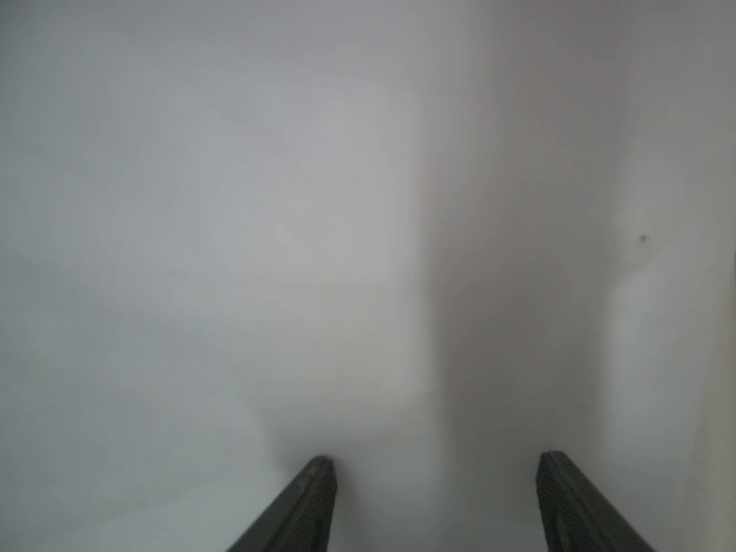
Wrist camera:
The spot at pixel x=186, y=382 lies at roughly 0.093m from the camera.
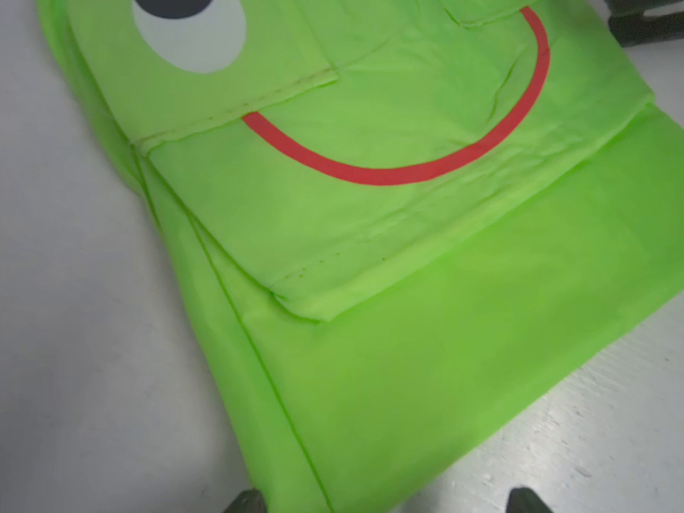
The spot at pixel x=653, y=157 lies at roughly 0.162m from the camera.
